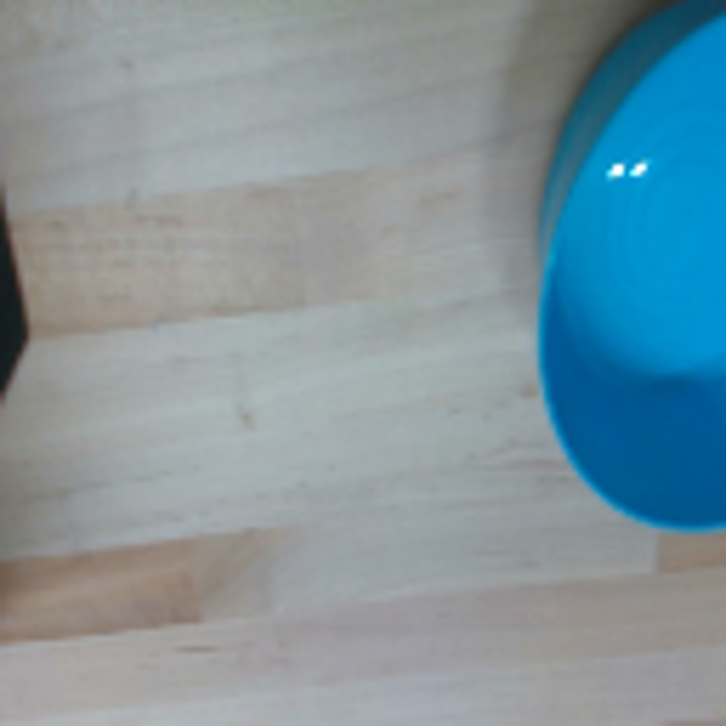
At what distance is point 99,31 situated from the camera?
0.22 metres

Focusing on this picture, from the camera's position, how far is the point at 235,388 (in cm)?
26.7

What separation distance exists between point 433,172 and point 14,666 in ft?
0.84

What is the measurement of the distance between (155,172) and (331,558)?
0.14m

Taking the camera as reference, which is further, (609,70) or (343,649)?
(343,649)

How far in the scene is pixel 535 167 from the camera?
0.767 ft

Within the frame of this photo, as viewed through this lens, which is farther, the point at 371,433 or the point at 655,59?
the point at 371,433

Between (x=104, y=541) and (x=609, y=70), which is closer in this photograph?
(x=609, y=70)

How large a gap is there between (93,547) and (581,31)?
23.9cm

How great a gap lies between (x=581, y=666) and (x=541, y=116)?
19.5 cm

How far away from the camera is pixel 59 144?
23.1cm

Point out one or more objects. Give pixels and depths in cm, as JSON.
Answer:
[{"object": "blue bowl", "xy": [655, 286], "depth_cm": 25.1}]

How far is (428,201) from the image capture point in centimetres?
23.8

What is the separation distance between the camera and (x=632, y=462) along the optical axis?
24.6 cm

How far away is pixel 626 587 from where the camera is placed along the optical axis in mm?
306

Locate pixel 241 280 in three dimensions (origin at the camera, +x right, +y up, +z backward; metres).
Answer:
(-0.044, 0.021, -0.249)

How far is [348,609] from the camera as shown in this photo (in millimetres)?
311

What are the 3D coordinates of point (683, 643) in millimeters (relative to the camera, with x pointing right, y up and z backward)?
(144, -96, -319)
